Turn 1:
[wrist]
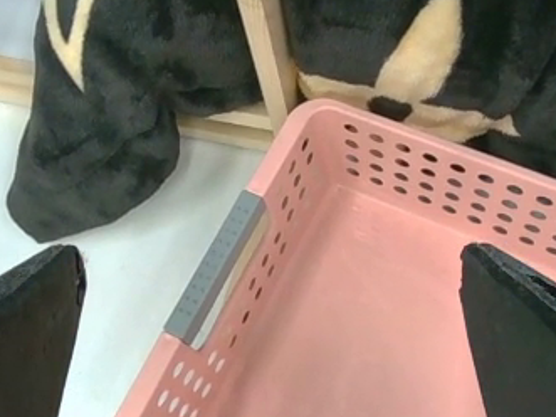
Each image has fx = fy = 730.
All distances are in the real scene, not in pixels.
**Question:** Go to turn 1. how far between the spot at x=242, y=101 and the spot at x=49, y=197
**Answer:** approximately 12.2 centimeters

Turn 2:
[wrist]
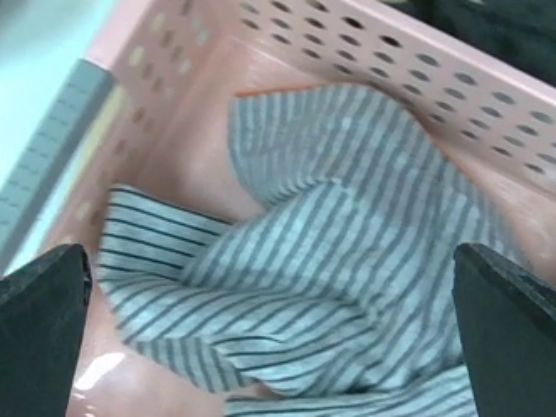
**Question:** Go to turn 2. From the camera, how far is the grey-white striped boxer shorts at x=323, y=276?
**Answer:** approximately 26.3 centimeters

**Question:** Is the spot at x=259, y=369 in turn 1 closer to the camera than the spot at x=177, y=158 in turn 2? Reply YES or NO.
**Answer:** NO

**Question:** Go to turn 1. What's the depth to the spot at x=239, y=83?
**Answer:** approximately 38.8 centimeters

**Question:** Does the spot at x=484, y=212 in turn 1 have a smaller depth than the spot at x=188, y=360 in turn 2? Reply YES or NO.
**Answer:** NO

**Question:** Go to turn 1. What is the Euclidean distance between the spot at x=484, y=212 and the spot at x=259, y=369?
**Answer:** approximately 15.1 centimeters

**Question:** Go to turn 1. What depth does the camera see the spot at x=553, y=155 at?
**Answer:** approximately 36.8 centimeters

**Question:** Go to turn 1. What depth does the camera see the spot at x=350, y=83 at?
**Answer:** approximately 37.1 centimeters

